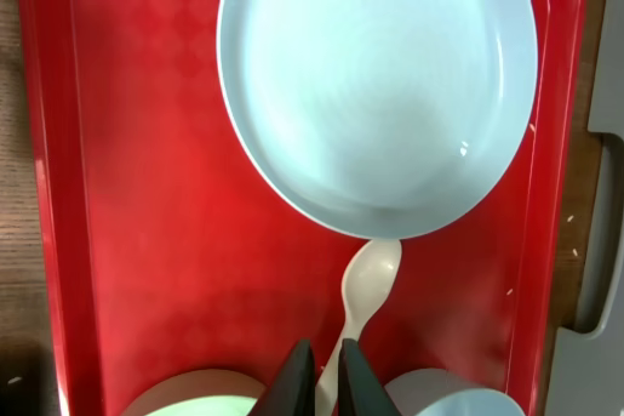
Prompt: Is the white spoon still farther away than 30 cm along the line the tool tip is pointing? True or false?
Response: False

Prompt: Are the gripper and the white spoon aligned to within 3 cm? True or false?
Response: False

